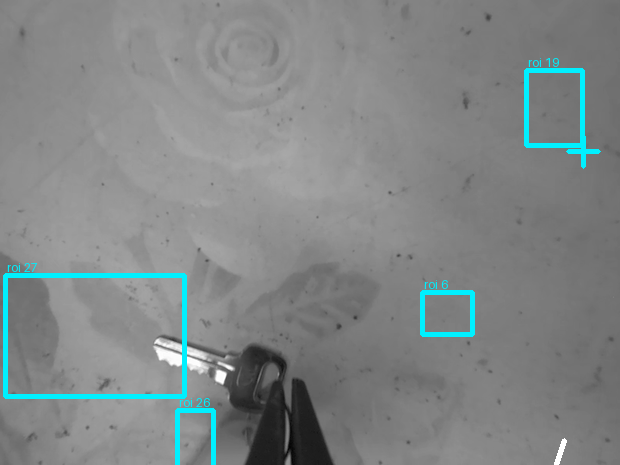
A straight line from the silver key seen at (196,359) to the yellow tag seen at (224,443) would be 3.2 cm long.
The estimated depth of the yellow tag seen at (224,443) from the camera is 9.6 cm.
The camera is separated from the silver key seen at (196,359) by 9.9 cm.
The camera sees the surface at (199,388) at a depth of 9.9 cm.
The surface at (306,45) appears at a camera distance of 10.3 cm.
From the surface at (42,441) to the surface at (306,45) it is 17.9 cm.
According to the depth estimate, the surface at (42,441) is 9.0 cm from the camera.
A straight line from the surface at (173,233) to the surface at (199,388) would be 5.9 cm long.
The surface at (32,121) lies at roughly 8.9 cm from the camera.
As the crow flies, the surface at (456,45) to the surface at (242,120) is 8.9 cm.
